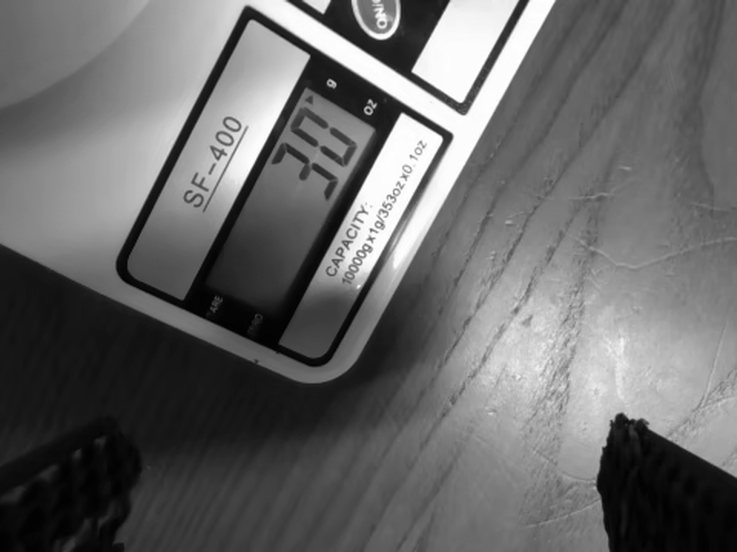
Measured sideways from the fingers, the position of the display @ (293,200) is 0.7 in left.
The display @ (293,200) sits 4.7 in from the camera.
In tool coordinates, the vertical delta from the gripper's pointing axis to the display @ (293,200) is 1.4 in up.
